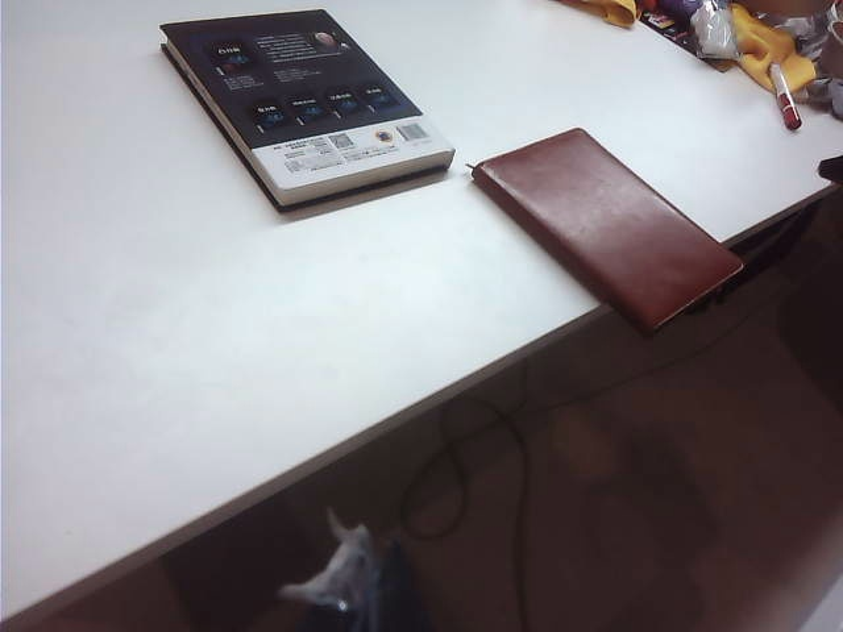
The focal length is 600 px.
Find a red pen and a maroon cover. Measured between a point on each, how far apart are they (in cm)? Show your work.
Red pen: at (783, 95), depth: about 82.2 cm
Maroon cover: at (642, 257), depth: about 51.9 cm
Offset in the image plane: about 39.1 cm
Depth offset = 82.2 - 51.9 = 30.3 cm
Total distance = sqrt(offset in the image plane^2 + depth offset^2) = sqrt(39.1^2 + 30.3^2) = 49.5 cm
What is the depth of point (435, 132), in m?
0.558
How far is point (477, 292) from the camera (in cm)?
47.7
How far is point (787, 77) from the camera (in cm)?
85.3
